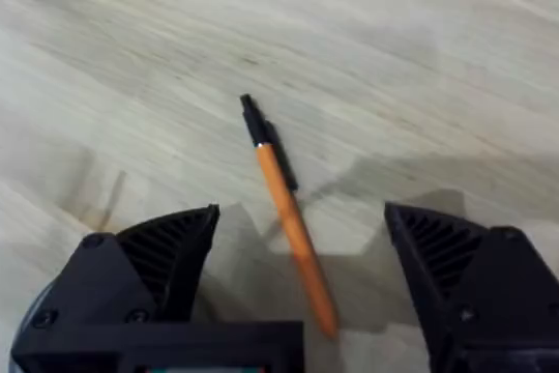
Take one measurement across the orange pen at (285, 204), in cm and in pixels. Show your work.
True size ≈ 14.7 cm
Opposite edges: (247, 94), (333, 338)
Size in pixels = √((333 - 247)² + (338 - 94)²) = 259 px
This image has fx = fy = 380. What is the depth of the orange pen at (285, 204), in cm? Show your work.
Depth = focal length · true size / size in pixels = 380 · 14.7 / 259 = 21.6 cm
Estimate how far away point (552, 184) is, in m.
0.189
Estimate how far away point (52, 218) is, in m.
0.265
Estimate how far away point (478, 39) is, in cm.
20.2
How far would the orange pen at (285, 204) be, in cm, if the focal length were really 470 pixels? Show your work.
Depth = focal length · true size / size in pixels = 470 · 14.7 / 259 = 26.7 cm
